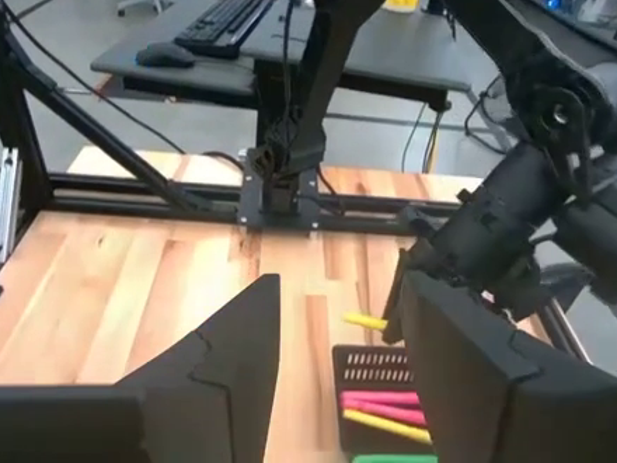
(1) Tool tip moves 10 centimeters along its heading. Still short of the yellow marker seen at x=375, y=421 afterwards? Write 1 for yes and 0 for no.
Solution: 1
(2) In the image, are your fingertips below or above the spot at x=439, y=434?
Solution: above
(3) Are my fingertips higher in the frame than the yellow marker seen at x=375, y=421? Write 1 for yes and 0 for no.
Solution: 1
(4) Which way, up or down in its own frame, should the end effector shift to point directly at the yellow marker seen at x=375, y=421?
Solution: down
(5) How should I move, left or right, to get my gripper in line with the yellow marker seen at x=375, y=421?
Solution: right
